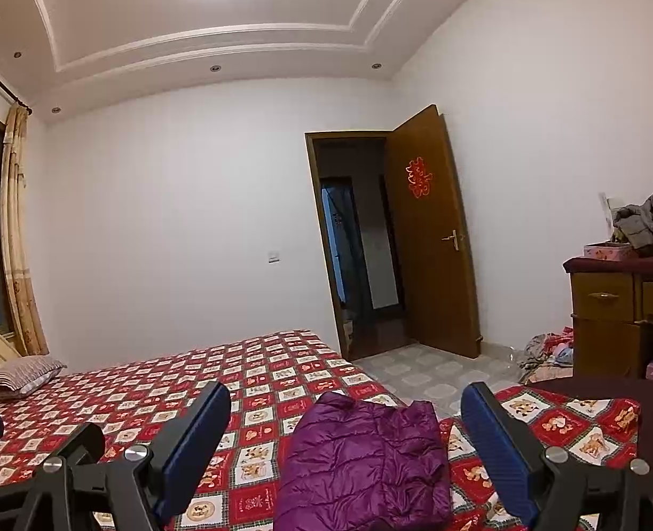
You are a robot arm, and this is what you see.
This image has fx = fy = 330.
Input: Range to point [444, 243], in centimetres?
Output: That's 251cm.
Input: For this image, is point [140, 334] less than 300cm away from the camera? Yes or no?
Output: Yes.
Input: closest to cam between point [447, 398] and point [157, 374]?
Output: Point [157, 374], it seems.
Input: Distance of point [468, 97] from the lens, in centimetres?
Output: 202cm, roughly.
Input: the depth at point [266, 106], in centimetres?
Output: The camera is 270cm from point [266, 106].
Input: Let me know the depth of point [310, 396]. In centimetres, please.
Output: 84cm, roughly.
